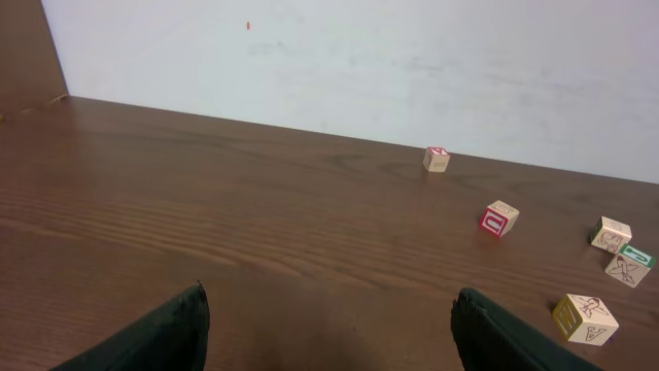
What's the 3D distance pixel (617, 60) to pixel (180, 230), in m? I get 0.66 meters.
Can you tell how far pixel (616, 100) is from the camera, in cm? Its depth is about 54 centimeters.
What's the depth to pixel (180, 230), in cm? Maybe 36 centimeters.
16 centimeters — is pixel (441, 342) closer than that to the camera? no
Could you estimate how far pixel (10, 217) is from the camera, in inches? Roughly 14 inches from the viewpoint.
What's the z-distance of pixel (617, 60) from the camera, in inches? It's 20 inches away.
